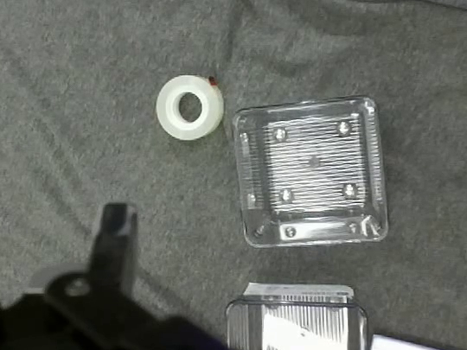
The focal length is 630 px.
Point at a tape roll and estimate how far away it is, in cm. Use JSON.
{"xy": [188, 84], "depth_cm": 52.1}
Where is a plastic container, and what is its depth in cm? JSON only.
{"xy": [307, 143], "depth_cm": 50.0}
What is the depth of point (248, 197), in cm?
52.8
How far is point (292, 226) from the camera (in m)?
0.52
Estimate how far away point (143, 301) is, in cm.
56.8
